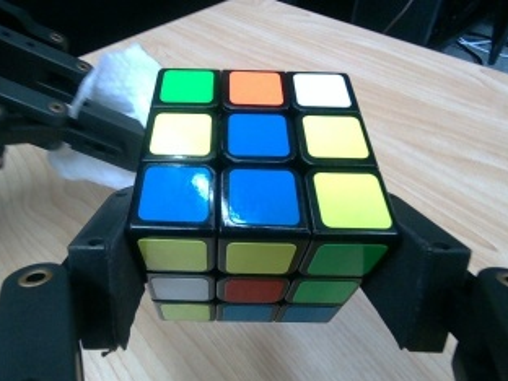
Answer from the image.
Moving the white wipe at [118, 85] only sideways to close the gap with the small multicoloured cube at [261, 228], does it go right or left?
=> Right
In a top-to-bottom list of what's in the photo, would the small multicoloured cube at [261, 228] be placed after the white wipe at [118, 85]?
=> Yes
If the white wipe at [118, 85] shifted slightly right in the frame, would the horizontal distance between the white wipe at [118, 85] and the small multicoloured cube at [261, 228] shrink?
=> Yes
